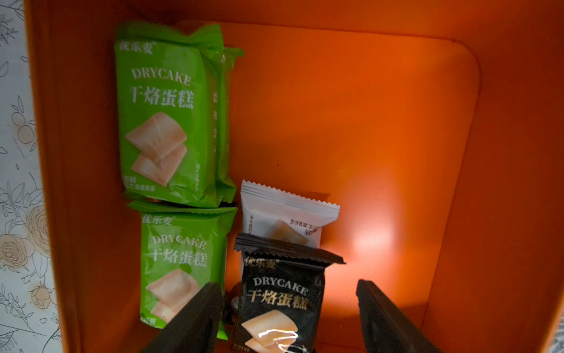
The green cookie packet seen at <171, 69> or the white packet seen at <283, 216>, which is larger in reality? The green cookie packet
If someone slid the black packet seen at <283, 281> over to the white packet seen at <283, 216>, would it travel up or down in the frame? Up
Along the horizontal axis of the image, is the black packet seen at <283, 281> left or right of the green cookie packet seen at <171, 69>? Right
Along the horizontal axis of the image, is the white packet seen at <283, 216> left or right of the green cookie packet seen at <171, 69>? Right
